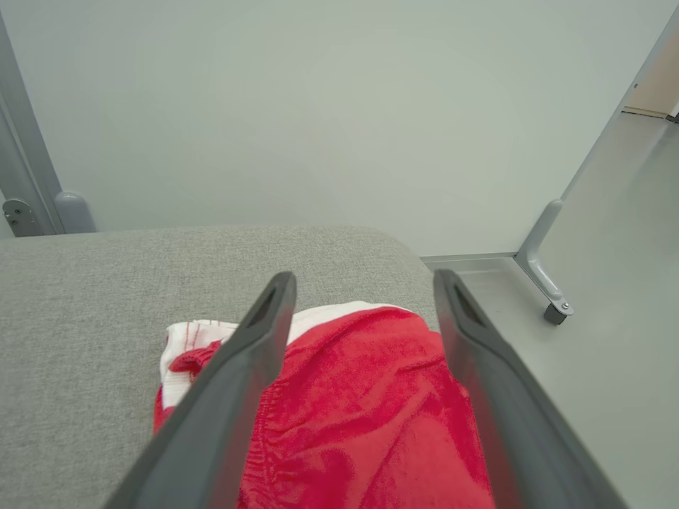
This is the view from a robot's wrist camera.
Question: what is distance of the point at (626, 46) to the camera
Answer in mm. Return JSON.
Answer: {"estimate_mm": 604}

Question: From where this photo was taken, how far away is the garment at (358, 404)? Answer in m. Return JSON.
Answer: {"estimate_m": 0.172}

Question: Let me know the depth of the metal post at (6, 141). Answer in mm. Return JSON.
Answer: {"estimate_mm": 456}

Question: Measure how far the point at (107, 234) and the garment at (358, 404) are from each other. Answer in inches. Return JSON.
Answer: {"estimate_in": 10.4}

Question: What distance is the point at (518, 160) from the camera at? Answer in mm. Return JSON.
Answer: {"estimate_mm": 717}

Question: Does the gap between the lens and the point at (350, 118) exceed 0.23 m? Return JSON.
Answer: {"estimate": true}

